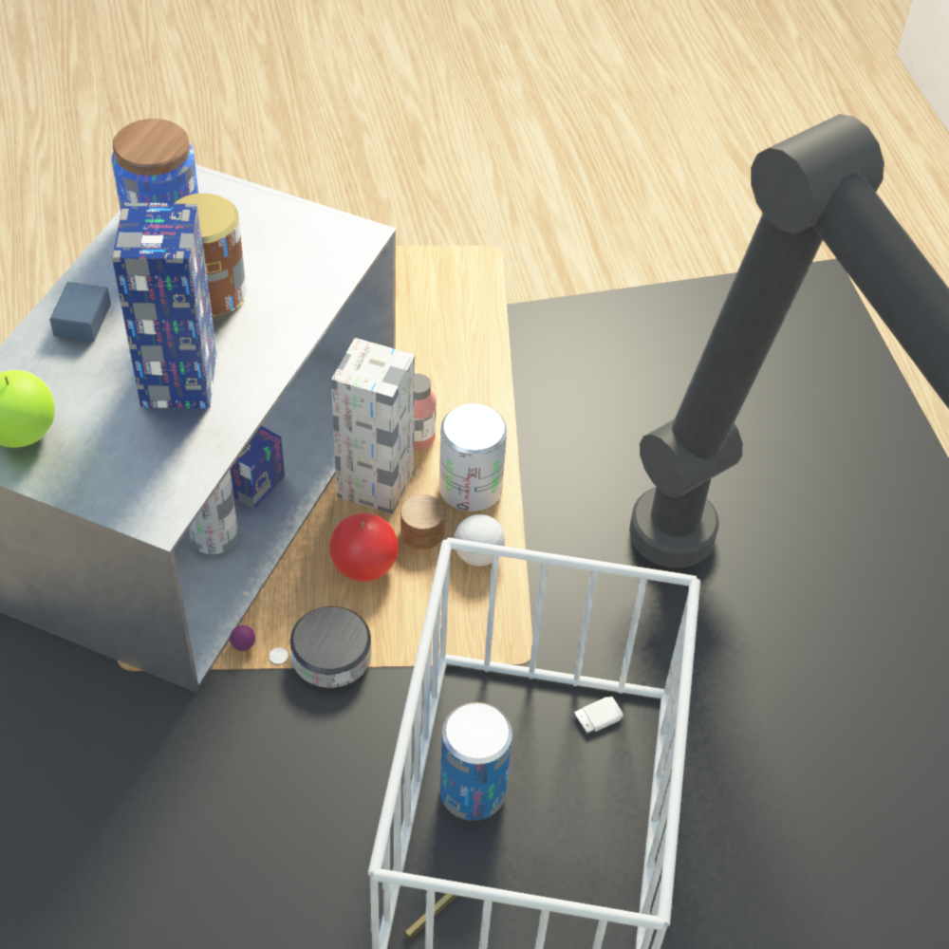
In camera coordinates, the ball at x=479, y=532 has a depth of 1.70 m.
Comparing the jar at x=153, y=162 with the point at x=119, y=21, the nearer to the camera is the jar at x=153, y=162.
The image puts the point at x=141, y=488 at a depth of 1.48 m.
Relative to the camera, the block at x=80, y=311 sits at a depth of 1.59 m.
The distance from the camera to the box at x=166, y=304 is 1.44 m.
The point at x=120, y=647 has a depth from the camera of 1.62 m.
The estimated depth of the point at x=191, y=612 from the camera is 1.68 m.
